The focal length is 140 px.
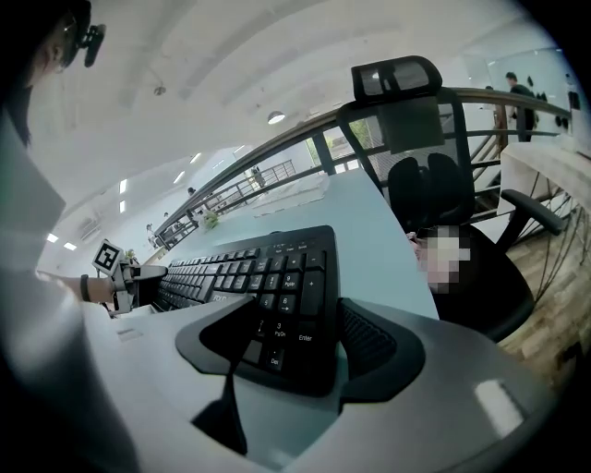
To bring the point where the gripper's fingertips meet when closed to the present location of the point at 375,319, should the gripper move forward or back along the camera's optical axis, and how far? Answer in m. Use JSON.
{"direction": "back", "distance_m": 0.043}

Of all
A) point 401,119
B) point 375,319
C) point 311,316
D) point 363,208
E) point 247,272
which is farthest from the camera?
point 401,119

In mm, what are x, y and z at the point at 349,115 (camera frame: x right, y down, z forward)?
(196, -422, 409)

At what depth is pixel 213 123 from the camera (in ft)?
9.55

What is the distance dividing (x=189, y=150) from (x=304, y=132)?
3.80m

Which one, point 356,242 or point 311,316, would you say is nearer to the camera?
point 311,316

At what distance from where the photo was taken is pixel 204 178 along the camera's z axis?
15.842 feet

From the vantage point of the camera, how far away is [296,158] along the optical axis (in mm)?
6070

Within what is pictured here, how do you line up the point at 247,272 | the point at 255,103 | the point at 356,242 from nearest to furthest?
the point at 247,272
the point at 356,242
the point at 255,103

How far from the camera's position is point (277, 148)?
661 mm

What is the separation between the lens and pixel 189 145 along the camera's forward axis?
2659mm

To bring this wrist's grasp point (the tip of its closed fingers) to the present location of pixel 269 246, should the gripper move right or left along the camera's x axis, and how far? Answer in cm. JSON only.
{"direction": "left", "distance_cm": 2.2}

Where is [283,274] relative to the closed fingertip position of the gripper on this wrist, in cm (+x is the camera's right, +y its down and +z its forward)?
(-0.4, -1.4, 1.3)

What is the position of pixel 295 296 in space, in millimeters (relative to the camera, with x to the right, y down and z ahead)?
(-1, 51, 103)

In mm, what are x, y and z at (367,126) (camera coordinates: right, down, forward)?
(263, -383, 407)

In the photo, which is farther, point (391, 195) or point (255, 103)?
point (255, 103)

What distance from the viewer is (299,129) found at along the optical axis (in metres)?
0.57

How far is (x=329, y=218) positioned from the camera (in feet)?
0.84

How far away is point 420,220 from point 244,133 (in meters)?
5.29

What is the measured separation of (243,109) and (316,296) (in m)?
5.25

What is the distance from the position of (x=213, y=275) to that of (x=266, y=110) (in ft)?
18.32

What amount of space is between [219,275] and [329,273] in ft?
0.39

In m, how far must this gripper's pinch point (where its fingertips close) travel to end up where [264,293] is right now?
0.02

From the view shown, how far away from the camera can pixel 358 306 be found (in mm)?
81

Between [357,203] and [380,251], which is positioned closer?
[380,251]

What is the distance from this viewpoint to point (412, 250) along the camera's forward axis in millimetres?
120

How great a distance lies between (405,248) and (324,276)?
0.10 meters
